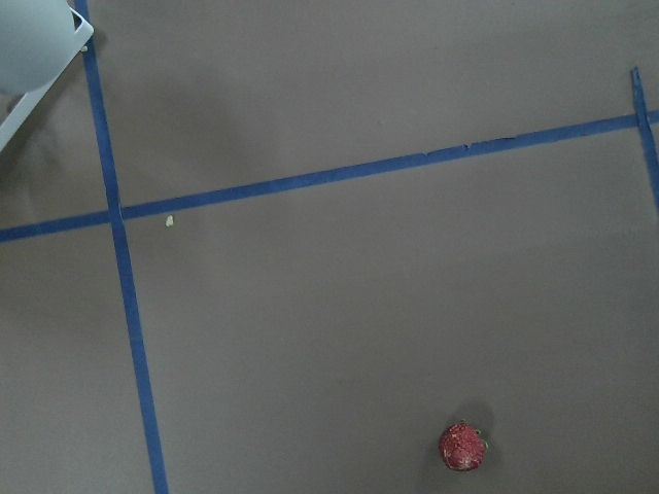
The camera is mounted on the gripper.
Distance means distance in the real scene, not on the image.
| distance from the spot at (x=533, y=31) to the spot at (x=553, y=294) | 194 mm |
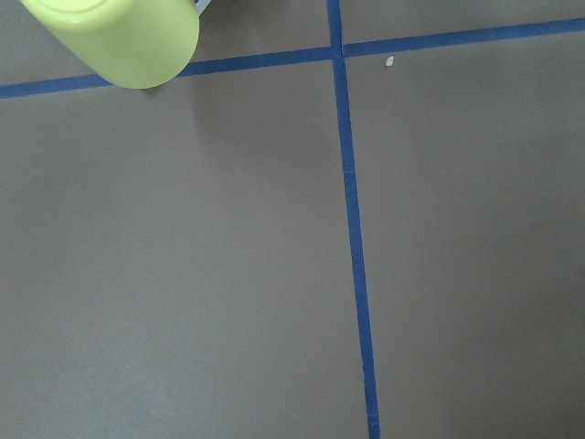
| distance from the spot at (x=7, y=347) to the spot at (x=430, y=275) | 359 mm |
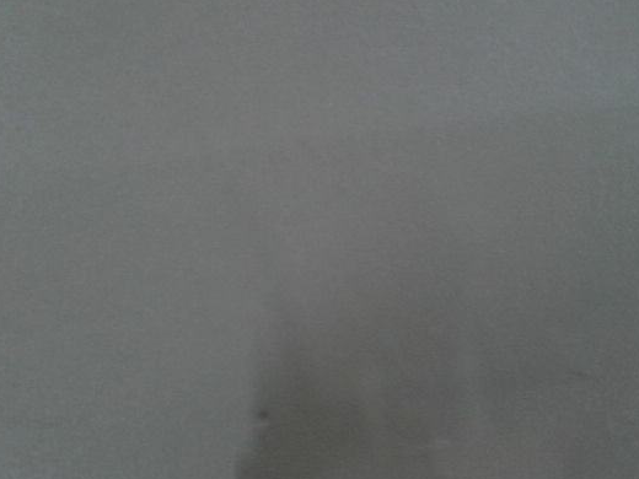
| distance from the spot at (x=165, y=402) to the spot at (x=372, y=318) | 64 mm |
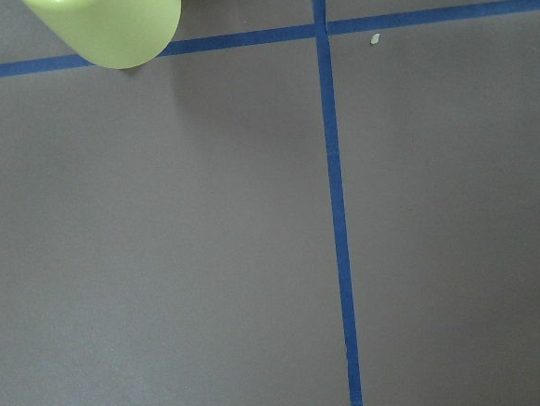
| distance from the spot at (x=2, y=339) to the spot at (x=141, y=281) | 130 mm |
